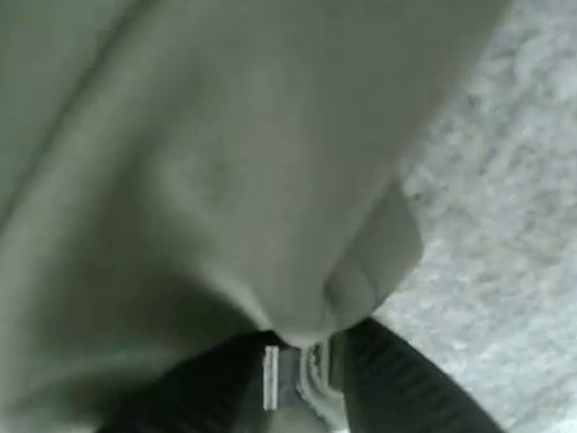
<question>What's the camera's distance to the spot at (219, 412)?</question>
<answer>9.7 cm.</answer>
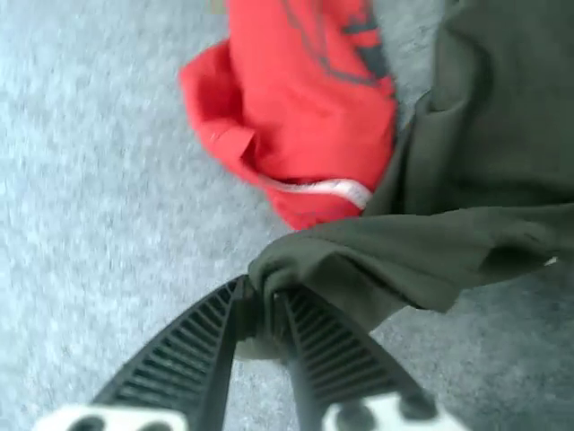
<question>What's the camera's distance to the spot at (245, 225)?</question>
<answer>27.0 cm.</answer>
